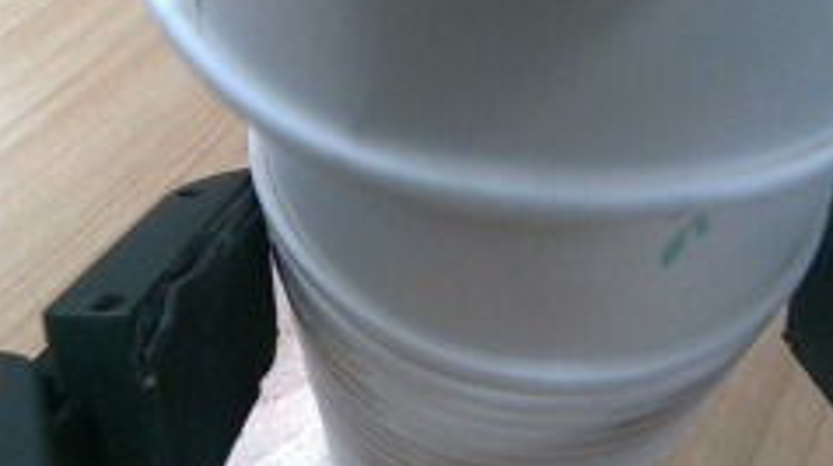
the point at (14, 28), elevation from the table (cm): 0
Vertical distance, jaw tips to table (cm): 7
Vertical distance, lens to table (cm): 17
